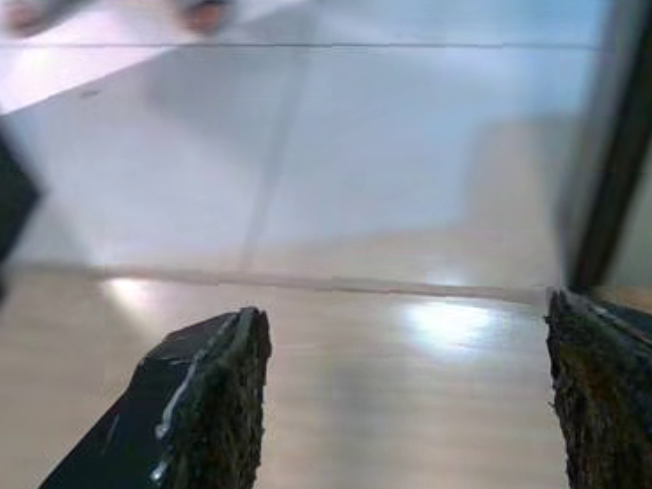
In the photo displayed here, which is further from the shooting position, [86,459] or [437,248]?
[437,248]

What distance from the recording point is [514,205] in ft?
3.204

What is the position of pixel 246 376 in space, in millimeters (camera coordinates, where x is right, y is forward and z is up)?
(-10, 95, -17)

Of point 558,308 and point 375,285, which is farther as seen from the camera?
point 375,285

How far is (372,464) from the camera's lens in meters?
0.801

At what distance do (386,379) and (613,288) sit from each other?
280 millimetres

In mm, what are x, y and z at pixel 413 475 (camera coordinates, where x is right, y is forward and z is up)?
(94, 791, -252)

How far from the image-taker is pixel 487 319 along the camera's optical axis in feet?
2.887

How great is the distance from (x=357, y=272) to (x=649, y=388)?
0.864 meters

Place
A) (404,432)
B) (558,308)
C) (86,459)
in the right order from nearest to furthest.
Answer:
(86,459) < (558,308) < (404,432)

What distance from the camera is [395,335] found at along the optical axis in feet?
2.888

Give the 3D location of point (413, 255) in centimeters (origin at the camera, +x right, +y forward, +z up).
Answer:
(11.2, 94.5, -1.4)

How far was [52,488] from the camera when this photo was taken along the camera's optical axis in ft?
0.221

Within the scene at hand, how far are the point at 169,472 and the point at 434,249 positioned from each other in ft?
2.937

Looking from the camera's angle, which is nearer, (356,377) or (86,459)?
(86,459)

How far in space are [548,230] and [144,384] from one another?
36.20 inches

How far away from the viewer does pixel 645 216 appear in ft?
2.433

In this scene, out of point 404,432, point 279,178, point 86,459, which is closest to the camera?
point 86,459

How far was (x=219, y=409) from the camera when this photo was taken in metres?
0.079

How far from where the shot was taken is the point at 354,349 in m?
0.875

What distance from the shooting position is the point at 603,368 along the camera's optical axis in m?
0.085

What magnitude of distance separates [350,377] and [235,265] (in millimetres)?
223

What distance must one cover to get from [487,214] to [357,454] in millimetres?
366
